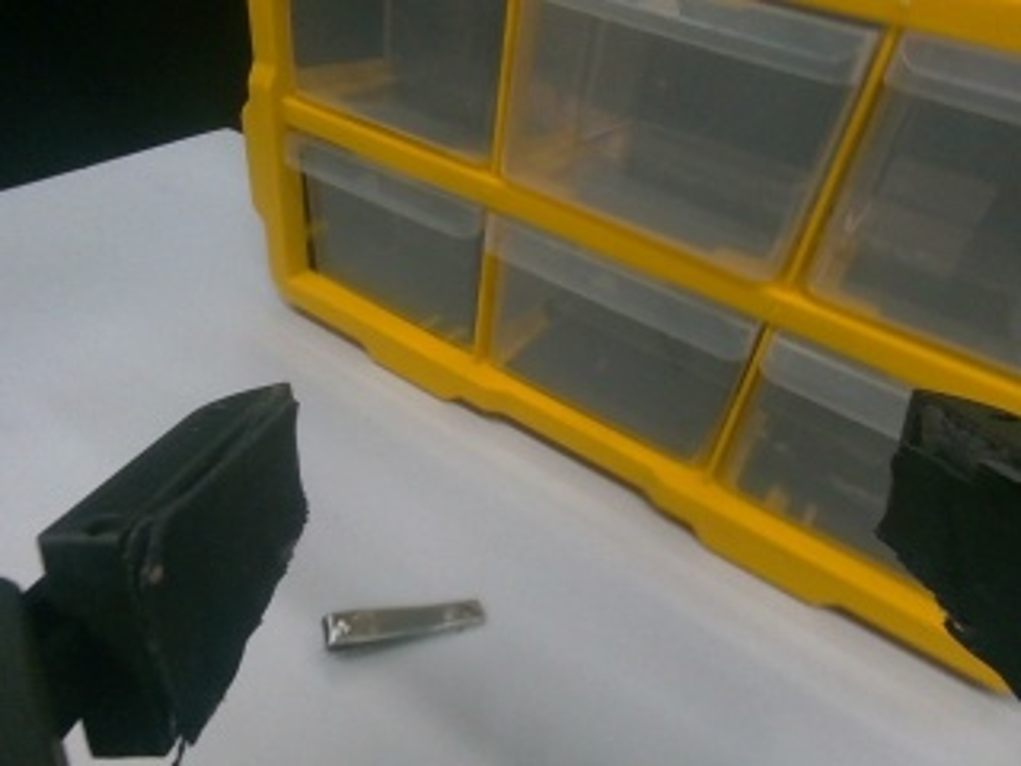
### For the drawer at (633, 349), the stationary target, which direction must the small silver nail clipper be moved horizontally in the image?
right

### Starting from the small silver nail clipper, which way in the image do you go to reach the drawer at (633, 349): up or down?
up

